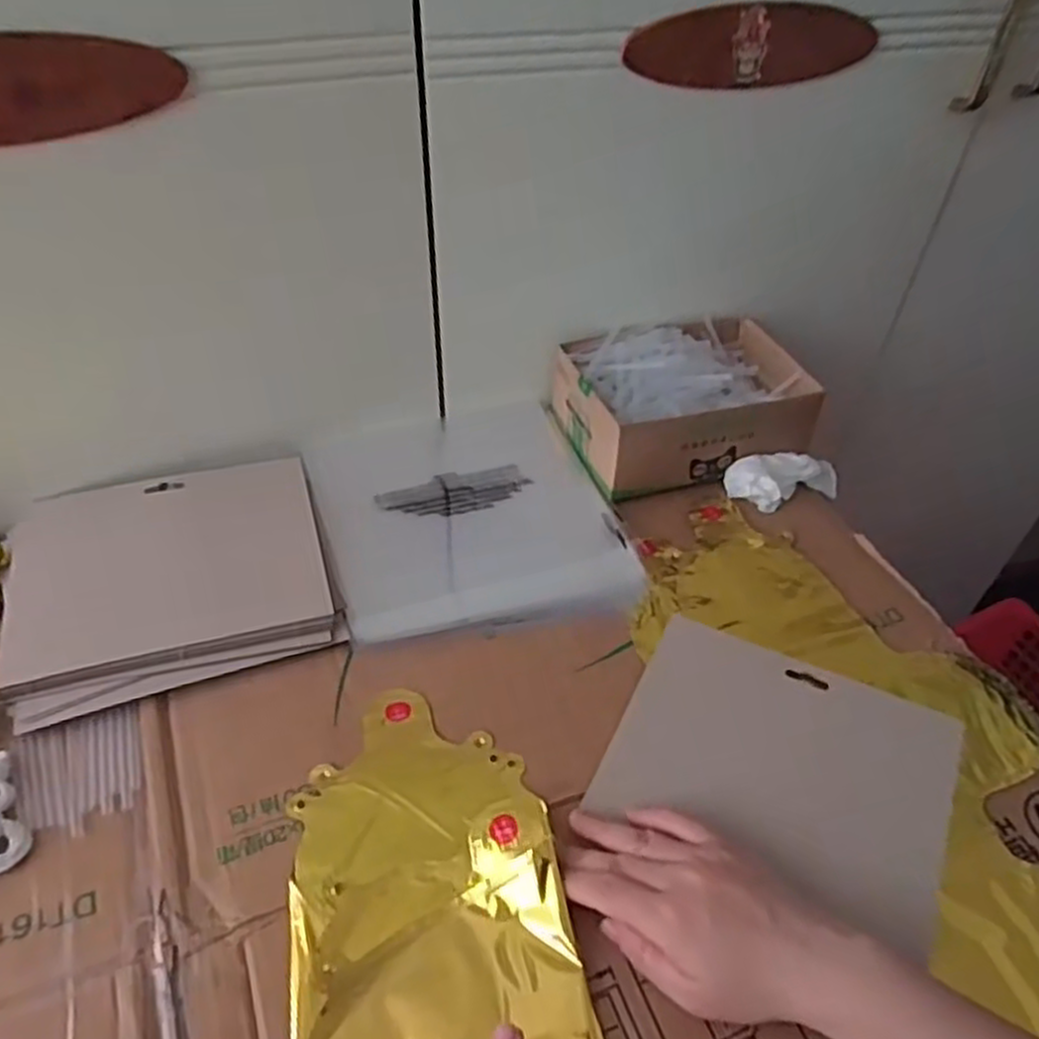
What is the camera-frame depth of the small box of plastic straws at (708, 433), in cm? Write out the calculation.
Edges: (562, 432), (816, 379)
Actual span parallel to the image plane: about 21.1 cm
Span in pixels = sqrt((816 - 562)^2 + (432 - 379)^2) = 259 px
Focal length: about 800 px
Depth = focal length * actual span / span in pixels = 800 * 21.1 / 259 = 65.2 cm
